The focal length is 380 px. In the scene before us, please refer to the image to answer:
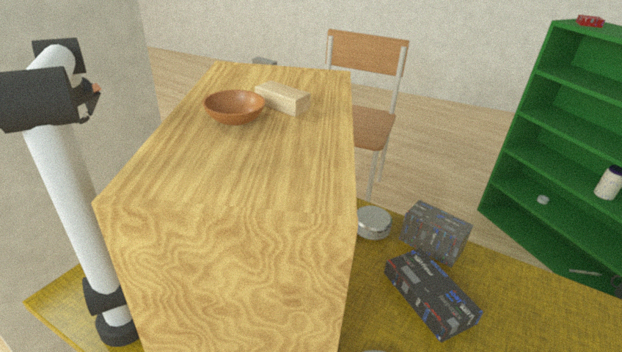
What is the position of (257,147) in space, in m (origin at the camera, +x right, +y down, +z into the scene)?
(-0.070, -0.038, 0.497)

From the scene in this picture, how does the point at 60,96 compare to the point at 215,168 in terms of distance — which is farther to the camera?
the point at 215,168

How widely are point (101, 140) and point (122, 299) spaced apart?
0.683 m

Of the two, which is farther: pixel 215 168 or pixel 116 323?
pixel 116 323

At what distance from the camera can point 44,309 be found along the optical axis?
2.146 feet

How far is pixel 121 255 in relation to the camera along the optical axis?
0.431m

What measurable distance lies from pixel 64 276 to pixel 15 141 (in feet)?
1.329

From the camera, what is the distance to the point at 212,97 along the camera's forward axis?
55.9cm

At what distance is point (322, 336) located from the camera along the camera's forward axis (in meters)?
0.494

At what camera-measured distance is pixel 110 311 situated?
1.889 feet

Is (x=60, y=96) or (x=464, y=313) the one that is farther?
(x=464, y=313)

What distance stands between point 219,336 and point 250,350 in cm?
4.9

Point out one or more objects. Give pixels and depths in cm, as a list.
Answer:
- bowl [234,105]: 57.7 cm
- can [373,223]: 82.8 cm
- box [432,294]: 67.9 cm

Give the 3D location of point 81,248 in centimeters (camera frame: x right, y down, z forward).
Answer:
(-30.0, 9.4, 49.1)

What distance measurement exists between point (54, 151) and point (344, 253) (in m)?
0.329

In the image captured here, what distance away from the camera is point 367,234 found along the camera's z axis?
82.3cm

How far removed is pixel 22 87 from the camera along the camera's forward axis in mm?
360

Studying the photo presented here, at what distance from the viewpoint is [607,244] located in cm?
164.6
